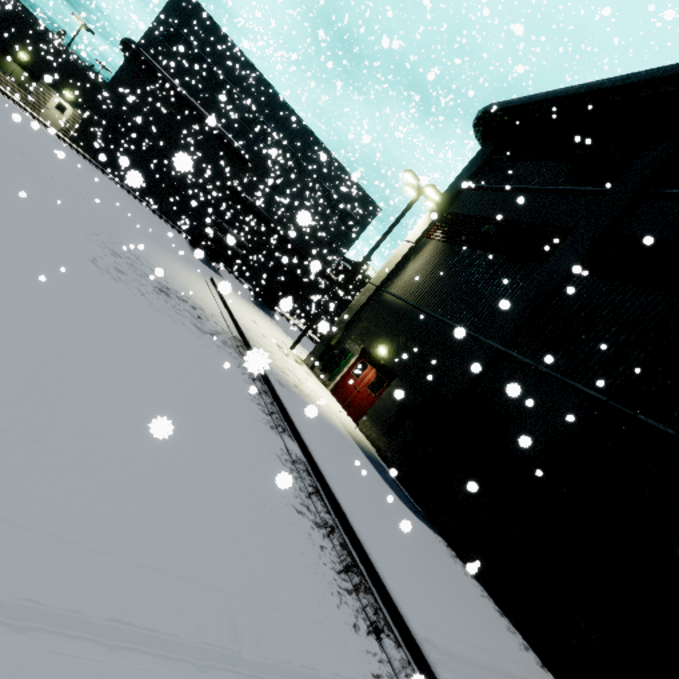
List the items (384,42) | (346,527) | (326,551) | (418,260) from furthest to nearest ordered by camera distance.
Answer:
(418,260)
(384,42)
(346,527)
(326,551)

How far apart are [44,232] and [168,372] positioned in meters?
4.92

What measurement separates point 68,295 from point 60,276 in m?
0.78

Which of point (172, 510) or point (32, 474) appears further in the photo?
point (172, 510)

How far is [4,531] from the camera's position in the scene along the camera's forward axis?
108 inches

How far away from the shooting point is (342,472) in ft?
29.1

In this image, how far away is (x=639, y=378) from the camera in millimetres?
9802

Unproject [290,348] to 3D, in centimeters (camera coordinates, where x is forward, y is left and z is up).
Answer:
(2078, 246, -50)

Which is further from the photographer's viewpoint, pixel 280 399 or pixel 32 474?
pixel 280 399

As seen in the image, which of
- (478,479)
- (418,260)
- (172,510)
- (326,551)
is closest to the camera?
(172,510)

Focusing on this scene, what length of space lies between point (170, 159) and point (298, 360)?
28.2 metres

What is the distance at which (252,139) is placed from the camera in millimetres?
39598

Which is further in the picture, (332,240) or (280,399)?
(332,240)

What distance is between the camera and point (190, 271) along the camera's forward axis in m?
21.3

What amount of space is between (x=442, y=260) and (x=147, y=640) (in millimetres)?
16698

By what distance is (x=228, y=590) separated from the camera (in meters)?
3.82

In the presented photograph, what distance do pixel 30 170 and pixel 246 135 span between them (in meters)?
28.3

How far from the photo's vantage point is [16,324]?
512 centimetres

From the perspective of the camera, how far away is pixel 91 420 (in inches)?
178

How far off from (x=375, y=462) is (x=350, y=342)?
24.5 feet

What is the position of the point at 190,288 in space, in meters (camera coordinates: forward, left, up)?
(16.79, 5.96, 1.98)

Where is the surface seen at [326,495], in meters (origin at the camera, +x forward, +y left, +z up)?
(7.52, 0.25, -2.81)

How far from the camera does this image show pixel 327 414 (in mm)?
13372
